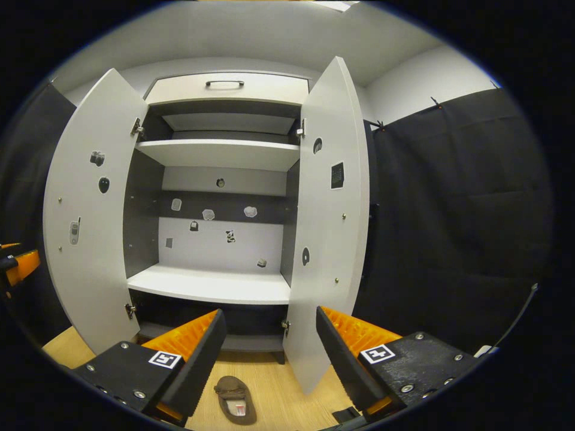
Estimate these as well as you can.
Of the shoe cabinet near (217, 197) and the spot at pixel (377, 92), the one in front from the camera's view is the shoe cabinet near (217, 197).
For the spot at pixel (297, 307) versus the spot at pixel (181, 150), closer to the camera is the spot at pixel (297, 307).
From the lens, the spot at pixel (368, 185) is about 22.0 centimetres away.
